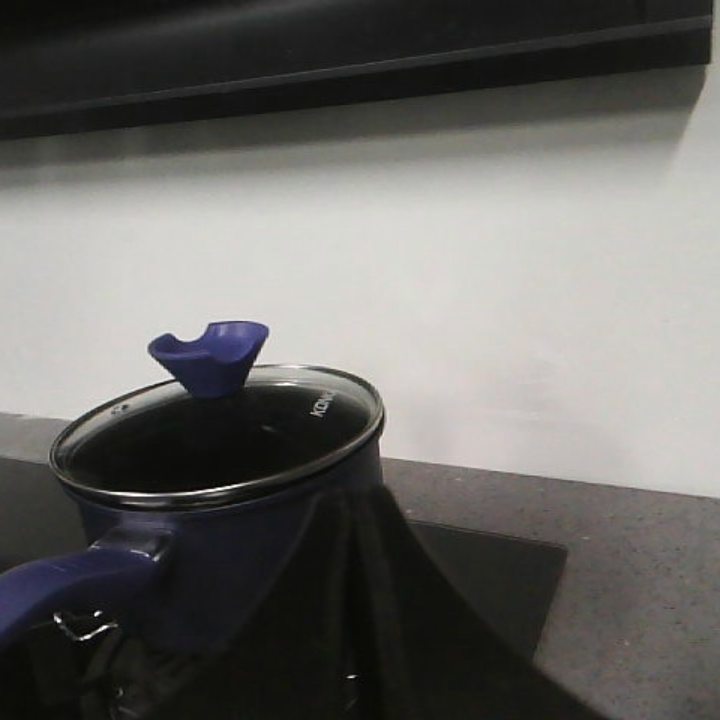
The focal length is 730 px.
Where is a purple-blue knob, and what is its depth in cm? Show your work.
Pixel: (212, 363)
Endpoints: (155, 359), (255, 359)
Span in pixels = 255 - 155 = 100 px
True span ≈ 4.9 cm
Depth = focal length · true span / span in pixels = 730 · 4.9 / 100 = 35.8 cm
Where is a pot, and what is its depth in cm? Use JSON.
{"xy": [233, 486], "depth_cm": 30.6}
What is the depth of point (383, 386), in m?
0.634
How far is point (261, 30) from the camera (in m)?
0.517
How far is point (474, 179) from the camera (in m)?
0.539
